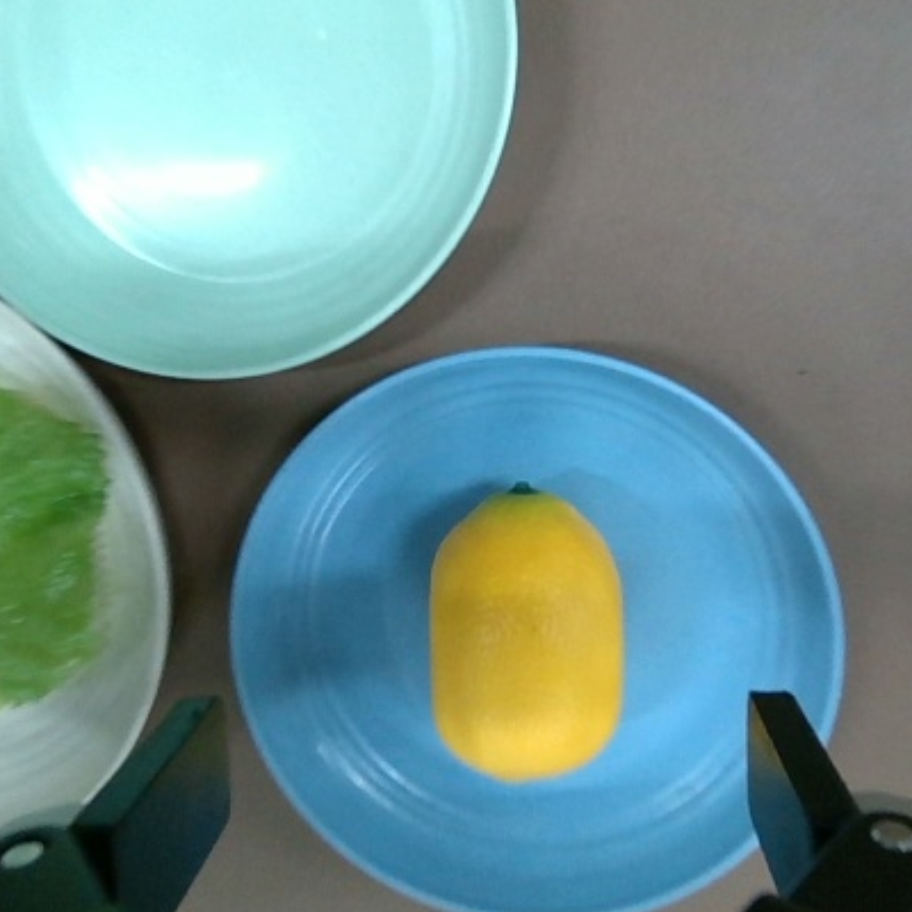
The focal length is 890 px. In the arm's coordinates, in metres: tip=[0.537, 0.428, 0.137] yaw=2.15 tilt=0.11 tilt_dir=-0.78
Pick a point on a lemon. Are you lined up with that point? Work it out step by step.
Lemon: at (527, 657)
Spot straight below the gripper: (534, 564)
Error right in the image ≈ -0.001 m
Error up in the image ≈ -0.024 m
Image right, in the arm's axes = (cos(yaw), sin(yaw)) = (cos(2.15), sin(2.15)) = (-0.547, 0.837)
Image up, in the arm's axes = (-sin(yaw), cos(yaw)) = (-0.837, -0.547)
Move = error right · image right + error up · image up = -0.001 · (-0.547, 0.837) + (-0.024) · (-0.837, -0.547) = (0.021, 0.012) m
New position = tip + move = (0.537, 0.428) + (0.021, 0.012) = (0.558, 0.440) m
Length of the move = √(0.021² + 0.012²) = 0.024 m
Lined up (within 0.02 m)? 0.024 ≥ 0.02, so no
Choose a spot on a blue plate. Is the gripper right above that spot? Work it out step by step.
Blue plate: at (730, 589)
Spot straight below the gripper: (534, 564)
Error right in the image ≈ 0.058 m
Error up in the image ≈ -0.023 m
Image right, in the arm's axes = (cos(yaw), sin(yaw)) = (cos(2.15), sin(2.15)) = (-0.547, 0.837)
Image up, in the arm's axes = (-sin(yaw), cos(yaw)) = (-0.837, -0.547)
Move = error right · image right + error up · image up = 0.058 · (-0.547, 0.837) + (-0.023) · (-0.837, -0.547) = (-0.012, 0.061) m
New position = tip + move = (0.537, 0.428) + (-0.012, 0.061) = (0.525, 0.489) m
Length of the move = √((-0.012)² + 0.061²) = 0.062 m
Lined up (within 0.02 m)? 0.062 ≥ 0.02, so no
